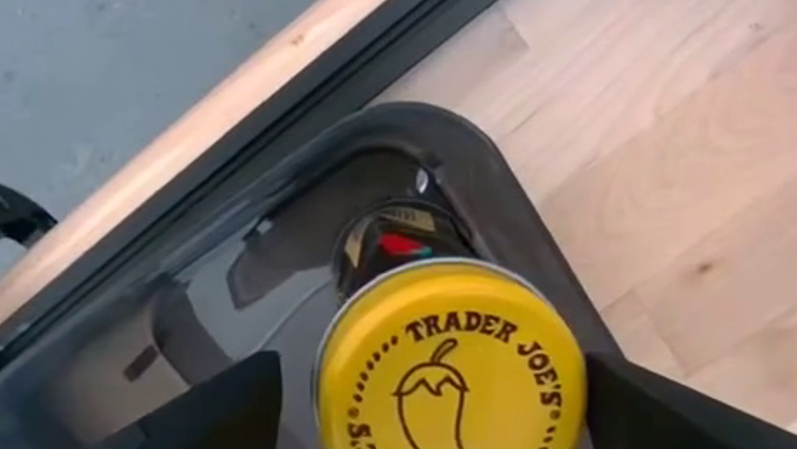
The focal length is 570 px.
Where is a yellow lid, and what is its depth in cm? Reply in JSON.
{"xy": [451, 375], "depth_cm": 9.1}
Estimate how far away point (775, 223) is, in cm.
20.6
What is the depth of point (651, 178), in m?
0.199
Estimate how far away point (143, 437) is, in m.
0.069
